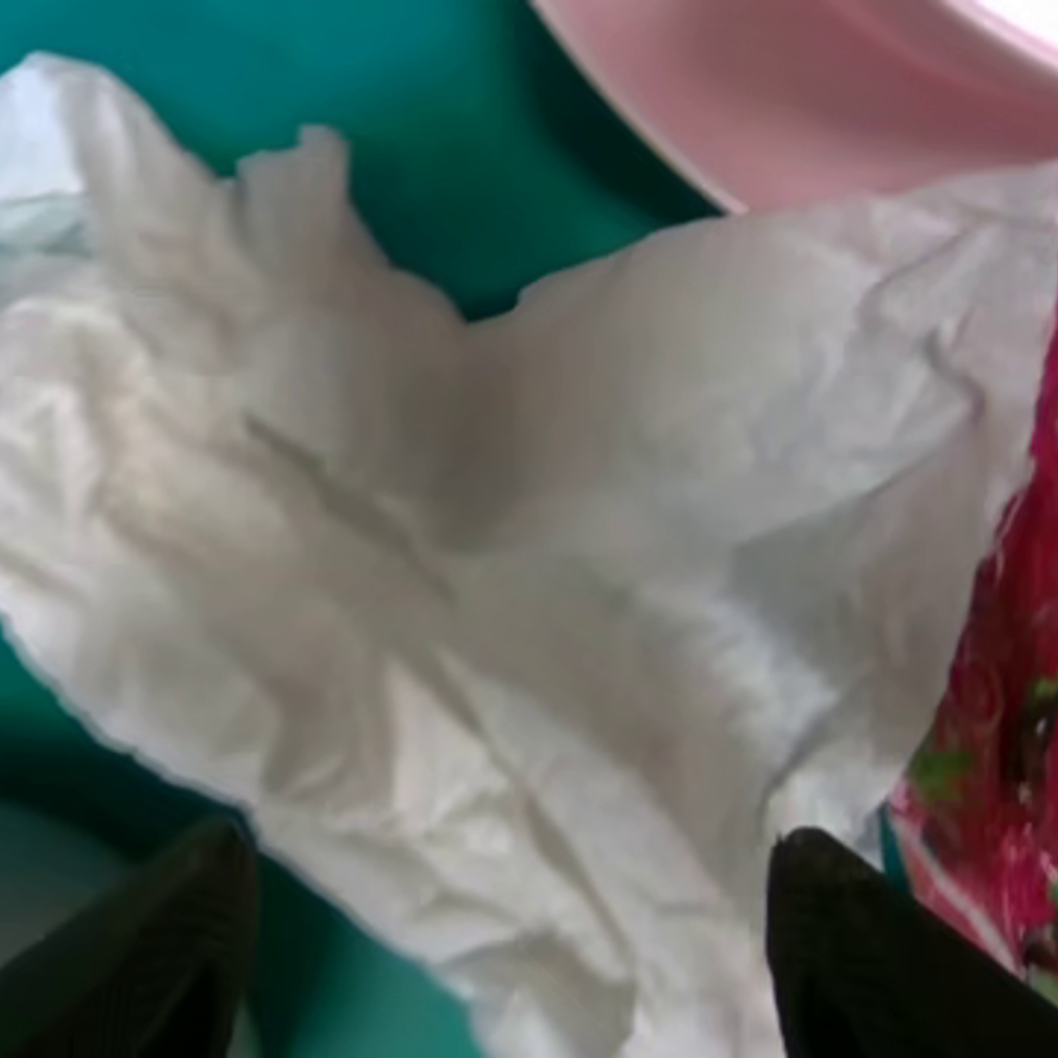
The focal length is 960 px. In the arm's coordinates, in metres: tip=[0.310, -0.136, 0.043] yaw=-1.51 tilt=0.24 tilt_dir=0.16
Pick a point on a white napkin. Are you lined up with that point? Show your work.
White napkin: pixel (498, 589)
Going straight down, the gripper lands at: (514, 781)
Error right in the picture ~ -0.003 m
Error up in the picture ~ 0.024 m
Picture right, in the arm's axes = (cos(yaw), sin(yaw)) = (cos(-1.51), sin(-1.51)) = (0.061, -0.998)
Picture up, in the arm's axes = (-sin(yaw), cos(yaw)) = (0.998, 0.061)
Move = error right * picture right + error up * picture up = -0.003 * (0.061, -0.998) + 0.024 * (0.998, 0.061) = (0.024, 0.004) m
Goal = tip + move = (0.310, -0.136) + (0.024, 0.004) = (0.334, -0.132) m
Distance to move = sqrt(0.024**2 + 0.004**2) = 0.024 m
Lined up (within 0.02 m)? 0.024 >= 0.02, so no
